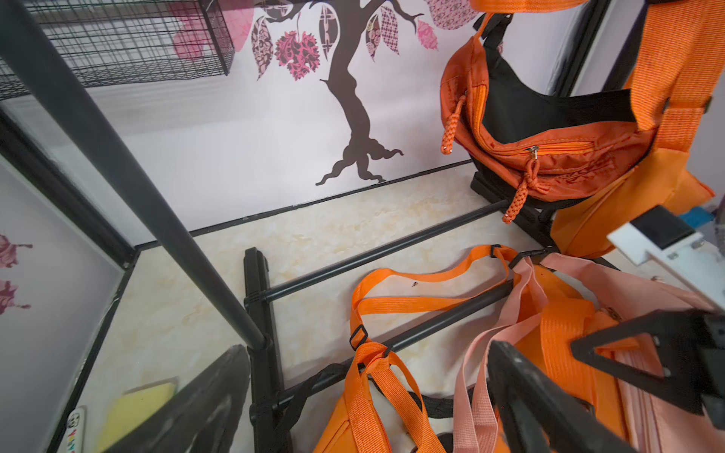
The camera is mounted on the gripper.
Which direction should the orange strap at <374, 305> be nudged, left or right, to bring it sideways toward the yellow sponge at <137, 404> in the picture?
(1) right
(2) left
2

Sweeping across the picture rightward, which of the orange strap at <374, 305> or the yellow sponge at <137, 404> gets touched last?
(1) the orange strap
(2) the yellow sponge
1

Would the orange bag at <577, 150> have to move leftward in the picture to reach its centre?
(1) yes
(2) no
1

Which side border of the image, right or left, has less space between it and the orange bag at <577, 150>?
(1) right
(2) left
1

